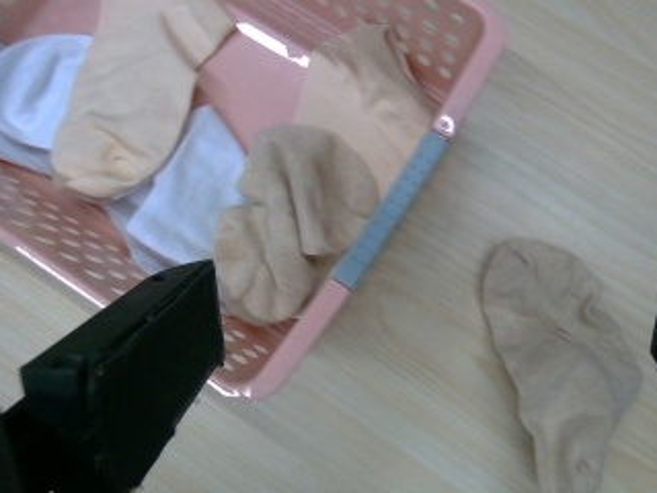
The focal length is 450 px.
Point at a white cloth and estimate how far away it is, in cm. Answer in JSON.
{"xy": [27, 77], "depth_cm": 27.7}
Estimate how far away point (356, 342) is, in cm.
27.0
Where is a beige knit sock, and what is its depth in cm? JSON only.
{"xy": [306, 181], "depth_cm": 24.1}
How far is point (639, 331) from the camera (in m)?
0.270
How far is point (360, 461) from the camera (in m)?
0.261
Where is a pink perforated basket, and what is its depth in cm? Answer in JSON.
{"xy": [58, 231], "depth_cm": 22.9}
